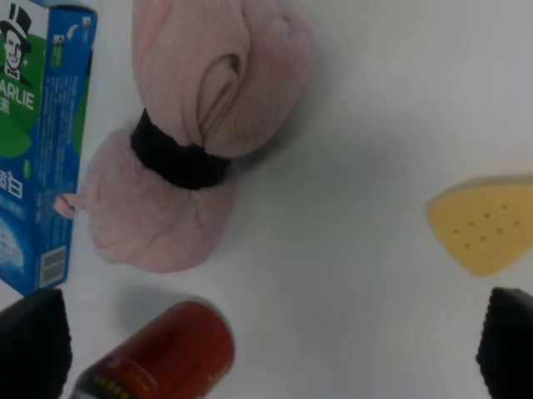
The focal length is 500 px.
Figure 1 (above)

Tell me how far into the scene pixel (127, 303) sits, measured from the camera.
43.2 centimeters
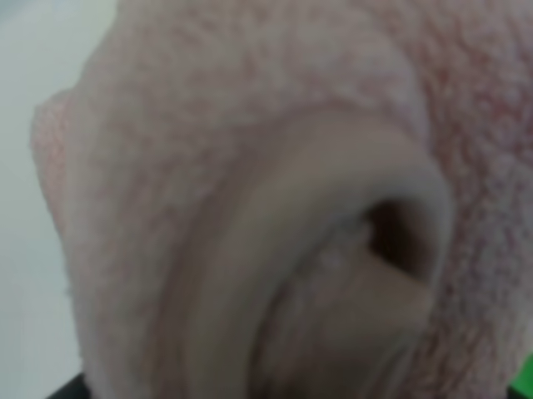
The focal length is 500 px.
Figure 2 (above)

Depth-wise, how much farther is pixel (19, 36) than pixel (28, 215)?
7.7 centimeters
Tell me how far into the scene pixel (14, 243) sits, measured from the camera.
45.8 centimeters
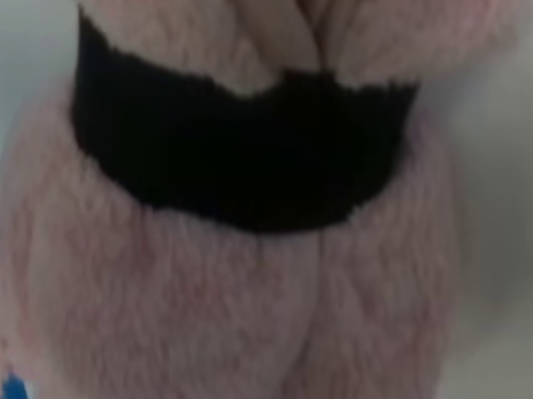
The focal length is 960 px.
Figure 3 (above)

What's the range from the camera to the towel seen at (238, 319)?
15.4 centimeters
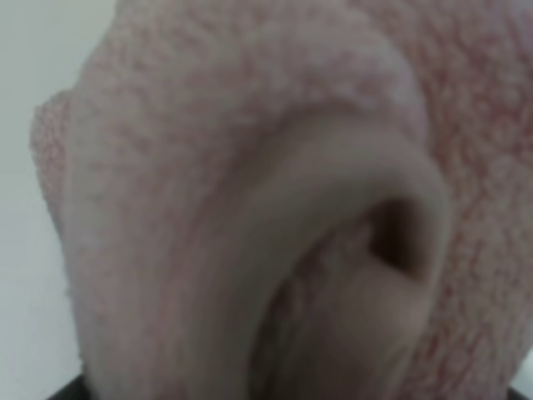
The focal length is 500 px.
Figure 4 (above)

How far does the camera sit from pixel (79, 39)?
21.9 centimeters
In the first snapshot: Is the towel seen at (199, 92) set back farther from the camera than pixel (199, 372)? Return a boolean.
False
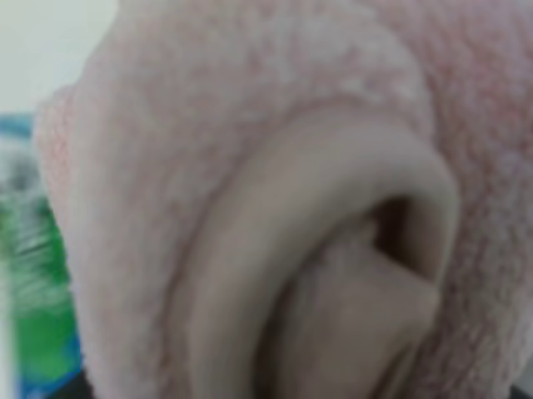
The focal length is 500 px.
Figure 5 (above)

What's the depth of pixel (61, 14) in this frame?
22.4 centimeters
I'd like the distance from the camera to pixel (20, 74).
25.0 centimeters
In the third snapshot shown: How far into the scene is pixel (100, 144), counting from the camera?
15.9 centimeters
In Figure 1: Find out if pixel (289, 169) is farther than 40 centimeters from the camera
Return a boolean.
False
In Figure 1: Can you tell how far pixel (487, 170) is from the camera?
26.7 centimeters
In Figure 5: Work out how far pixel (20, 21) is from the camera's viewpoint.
23.9 centimeters
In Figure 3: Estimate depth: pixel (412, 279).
17.2 centimeters
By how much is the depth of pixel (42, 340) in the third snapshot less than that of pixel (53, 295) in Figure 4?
5.3 centimeters
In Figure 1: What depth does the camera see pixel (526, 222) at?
25.6 centimeters
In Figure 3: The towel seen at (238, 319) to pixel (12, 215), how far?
5.1 centimeters
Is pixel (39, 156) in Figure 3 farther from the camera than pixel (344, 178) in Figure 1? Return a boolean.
False
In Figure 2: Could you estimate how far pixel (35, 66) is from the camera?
52.3 centimeters
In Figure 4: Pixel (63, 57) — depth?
21.8 centimeters
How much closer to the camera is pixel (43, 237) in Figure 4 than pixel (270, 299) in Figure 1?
14.0 centimeters
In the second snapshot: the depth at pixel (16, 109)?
50.7 centimeters
